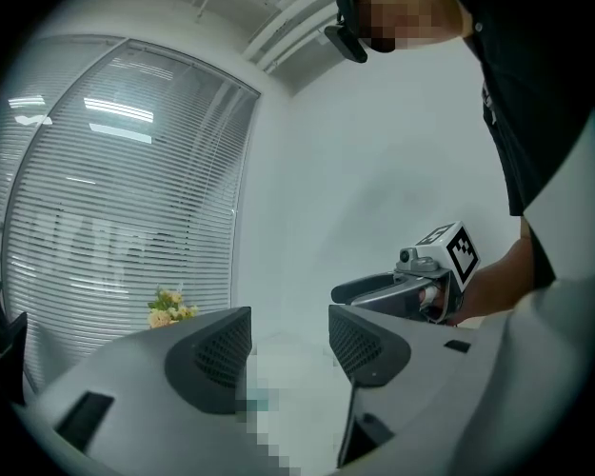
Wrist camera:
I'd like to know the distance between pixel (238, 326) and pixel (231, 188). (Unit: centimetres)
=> About 72.2 centimetres apart.
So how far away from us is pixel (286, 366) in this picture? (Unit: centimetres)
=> I'd say 45.7 centimetres.
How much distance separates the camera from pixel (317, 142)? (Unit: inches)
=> Close to 29.9 inches.
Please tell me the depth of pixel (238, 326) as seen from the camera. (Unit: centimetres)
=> 7.5 centimetres.
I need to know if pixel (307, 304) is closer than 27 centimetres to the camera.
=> No.
